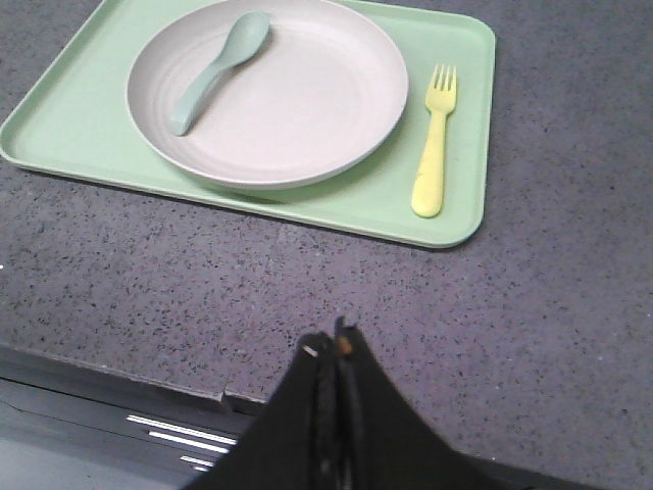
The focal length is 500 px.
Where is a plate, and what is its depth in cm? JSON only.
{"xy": [298, 114], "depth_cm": 41.4}
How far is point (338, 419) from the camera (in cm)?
9.4
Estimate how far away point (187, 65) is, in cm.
43.6
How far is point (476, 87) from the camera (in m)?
0.44
